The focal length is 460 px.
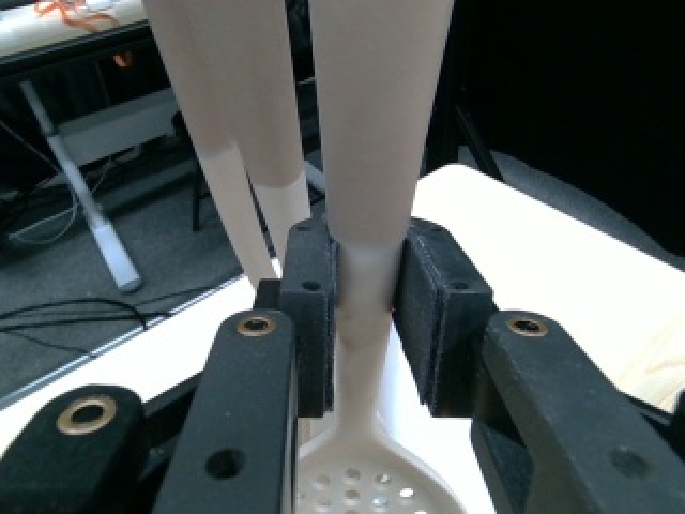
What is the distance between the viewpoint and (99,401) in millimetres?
61

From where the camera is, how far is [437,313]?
0.268 ft

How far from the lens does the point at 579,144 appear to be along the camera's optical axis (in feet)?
4.310

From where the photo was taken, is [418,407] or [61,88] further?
[61,88]

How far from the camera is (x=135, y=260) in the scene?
60.16 inches

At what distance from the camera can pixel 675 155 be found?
1.113 metres

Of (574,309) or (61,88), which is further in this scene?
(61,88)

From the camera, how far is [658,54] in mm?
1047

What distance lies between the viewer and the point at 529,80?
1.350m

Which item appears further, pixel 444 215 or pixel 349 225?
pixel 444 215

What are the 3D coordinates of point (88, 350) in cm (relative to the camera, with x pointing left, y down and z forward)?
(70.9, 26.1, 127.2)

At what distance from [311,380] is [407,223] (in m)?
0.038

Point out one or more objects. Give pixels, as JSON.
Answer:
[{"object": "perforated bowl", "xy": [373, 491]}]

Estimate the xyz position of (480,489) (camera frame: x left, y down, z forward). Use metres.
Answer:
(-0.099, 0.166, 0.332)

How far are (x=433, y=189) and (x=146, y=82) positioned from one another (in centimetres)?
137.7

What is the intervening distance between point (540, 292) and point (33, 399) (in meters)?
0.504

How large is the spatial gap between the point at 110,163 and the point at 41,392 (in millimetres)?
1666

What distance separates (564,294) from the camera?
1.566 feet
